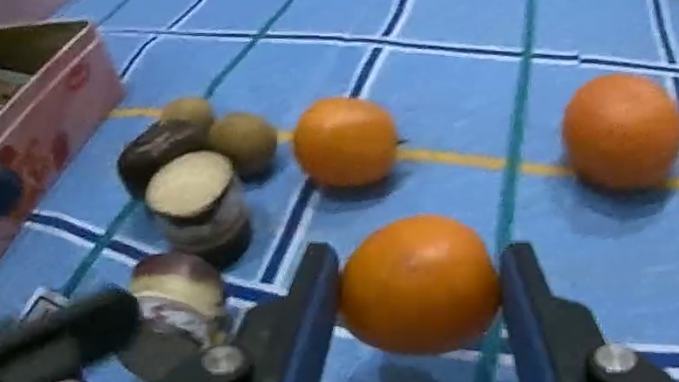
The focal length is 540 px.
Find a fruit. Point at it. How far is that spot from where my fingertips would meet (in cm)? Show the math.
Where the fingertips would meet: at (418, 272), depth ≈ 12.9 cm
Fruit: at (419, 289), depth ≈ 10.9 cm
Ahead = object depth − fingertip depth = 10.9 − 12.9 = -2.0 cm
Right of the fingertips ≈ 0.0 cm
Down from the fingertips ≈ -0.2 cm
Total distance = √(ahead² + right² + down²) = √((-2.0)² + 0.0² + (-0.2)²) = 2.0 cm
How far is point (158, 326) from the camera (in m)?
0.129
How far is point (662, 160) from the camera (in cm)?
17.5
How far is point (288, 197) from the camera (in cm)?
20.2
